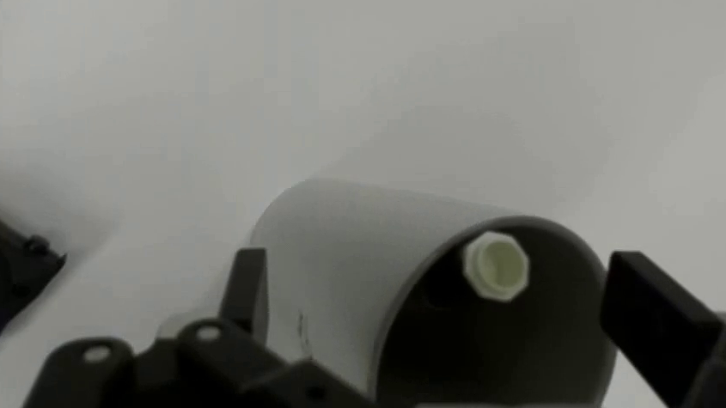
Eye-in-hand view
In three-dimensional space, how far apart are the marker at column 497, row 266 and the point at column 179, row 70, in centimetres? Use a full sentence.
The distance of the marker at column 497, row 266 from the point at column 179, row 70 is about 15.6 centimetres.

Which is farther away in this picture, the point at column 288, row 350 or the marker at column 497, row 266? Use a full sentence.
Comparing how far the point at column 288, row 350 and the marker at column 497, row 266 are from the camera, the farther is the point at column 288, row 350.

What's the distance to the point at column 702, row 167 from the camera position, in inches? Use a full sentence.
The point at column 702, row 167 has a depth from the camera of 15.8 inches.

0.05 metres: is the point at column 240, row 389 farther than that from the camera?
yes

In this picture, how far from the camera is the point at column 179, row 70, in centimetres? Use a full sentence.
The point at column 179, row 70 is at a depth of 24.7 centimetres.

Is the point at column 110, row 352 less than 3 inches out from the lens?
no

